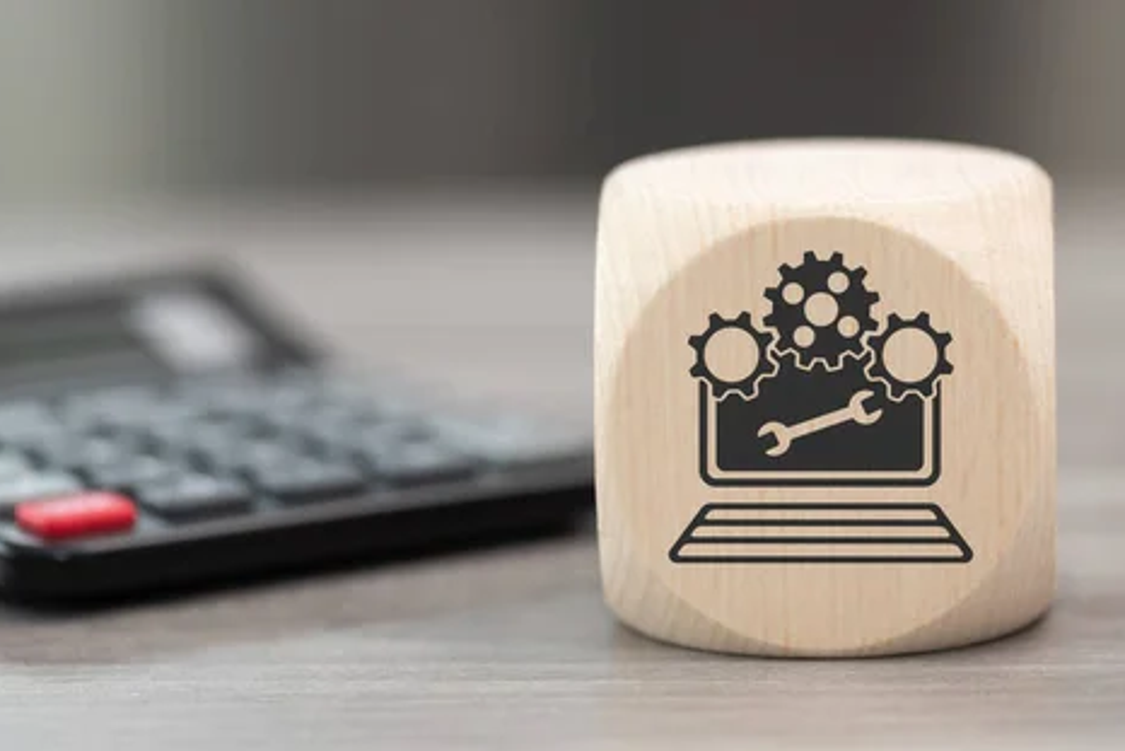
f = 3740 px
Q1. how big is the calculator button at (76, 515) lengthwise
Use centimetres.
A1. ~1.2 centimetres

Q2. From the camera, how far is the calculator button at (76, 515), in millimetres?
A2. ~378 millimetres

